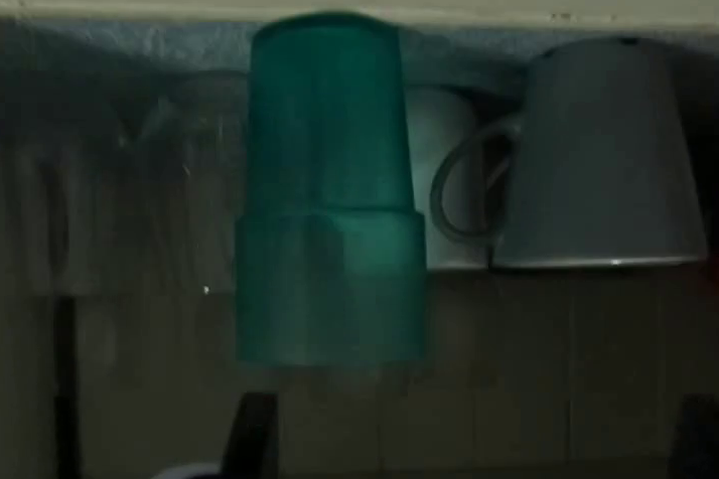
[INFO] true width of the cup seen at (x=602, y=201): 0.11 m
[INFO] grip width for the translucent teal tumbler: 0.07 m
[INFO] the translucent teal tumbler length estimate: 0.14 m
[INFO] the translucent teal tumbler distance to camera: 0.29 m
